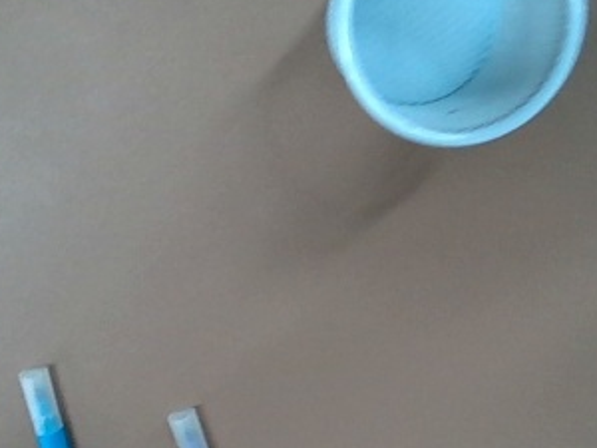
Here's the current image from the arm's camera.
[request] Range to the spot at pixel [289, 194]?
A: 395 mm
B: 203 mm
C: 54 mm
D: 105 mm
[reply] A
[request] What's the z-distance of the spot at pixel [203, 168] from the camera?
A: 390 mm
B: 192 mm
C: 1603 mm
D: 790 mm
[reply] A
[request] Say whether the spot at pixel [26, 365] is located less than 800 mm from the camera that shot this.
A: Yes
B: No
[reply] A
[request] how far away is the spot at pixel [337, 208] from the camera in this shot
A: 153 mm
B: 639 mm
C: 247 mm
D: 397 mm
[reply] D
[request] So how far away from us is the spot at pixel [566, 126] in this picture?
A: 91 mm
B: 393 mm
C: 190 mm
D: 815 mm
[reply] B
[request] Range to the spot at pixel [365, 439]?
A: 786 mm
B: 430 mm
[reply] B
